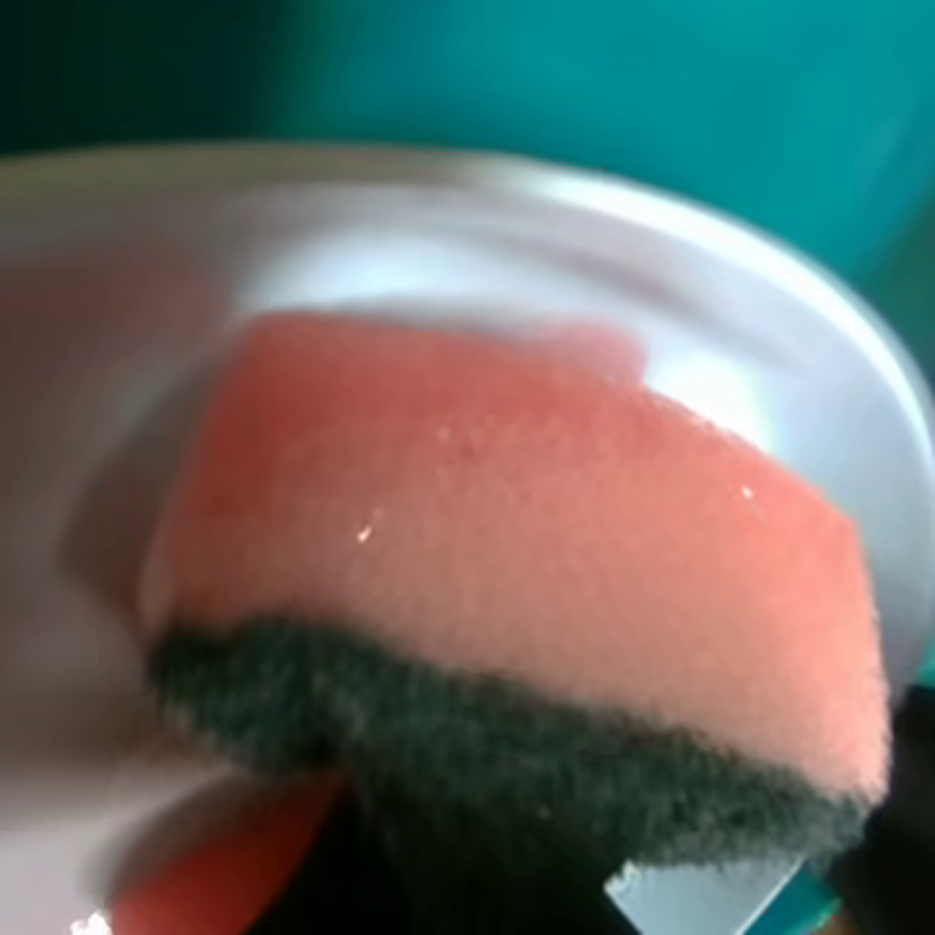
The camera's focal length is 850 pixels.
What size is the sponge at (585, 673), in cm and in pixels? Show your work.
Real size ≈ 7.4 cm
Edges: (185, 467), (861, 816)
Apparent size = √((861 - 185)² + (816 - 467)²) = 761 px
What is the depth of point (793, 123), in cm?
8.3
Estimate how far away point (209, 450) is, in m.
0.07
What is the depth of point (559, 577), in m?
0.08
